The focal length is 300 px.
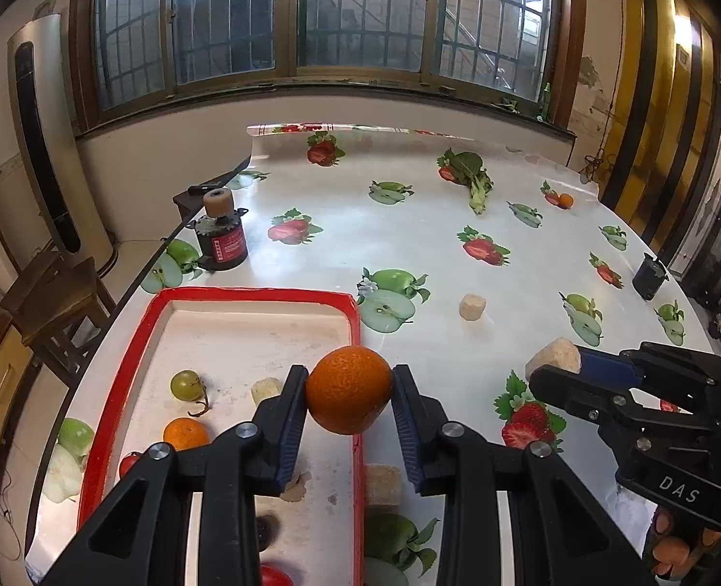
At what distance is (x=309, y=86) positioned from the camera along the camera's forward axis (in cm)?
105.2

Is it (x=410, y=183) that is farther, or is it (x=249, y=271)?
(x=410, y=183)

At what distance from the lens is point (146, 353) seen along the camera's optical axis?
226 millimetres

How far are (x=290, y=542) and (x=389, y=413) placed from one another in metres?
0.128

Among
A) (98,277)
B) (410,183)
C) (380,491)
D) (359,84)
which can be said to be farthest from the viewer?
(359,84)

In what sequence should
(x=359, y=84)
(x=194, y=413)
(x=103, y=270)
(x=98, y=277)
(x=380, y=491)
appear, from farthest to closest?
(x=103, y=270), (x=359, y=84), (x=98, y=277), (x=194, y=413), (x=380, y=491)

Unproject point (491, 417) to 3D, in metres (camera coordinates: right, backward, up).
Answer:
(0.113, -0.223, -0.107)

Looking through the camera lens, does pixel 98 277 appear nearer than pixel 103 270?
Yes

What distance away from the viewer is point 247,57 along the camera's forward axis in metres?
1.078

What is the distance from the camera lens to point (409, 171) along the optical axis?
22.20 inches

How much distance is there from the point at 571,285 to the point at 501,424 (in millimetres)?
266

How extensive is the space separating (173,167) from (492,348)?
169.9cm

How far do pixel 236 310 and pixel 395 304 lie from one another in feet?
0.539

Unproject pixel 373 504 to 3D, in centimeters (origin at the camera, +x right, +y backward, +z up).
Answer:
(1.0, -15.3, -13.2)

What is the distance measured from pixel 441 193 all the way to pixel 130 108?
182.6cm

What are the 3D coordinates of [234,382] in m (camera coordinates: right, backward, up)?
(-0.107, -0.230, -0.076)

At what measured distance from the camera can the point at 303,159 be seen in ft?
1.821

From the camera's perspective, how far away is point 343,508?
0.546 feet

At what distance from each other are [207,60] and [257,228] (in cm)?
147.4

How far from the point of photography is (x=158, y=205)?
144.9cm

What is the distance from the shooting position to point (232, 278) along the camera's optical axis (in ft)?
1.066

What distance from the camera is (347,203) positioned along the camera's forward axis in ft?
1.502

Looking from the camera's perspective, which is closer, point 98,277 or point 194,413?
point 194,413
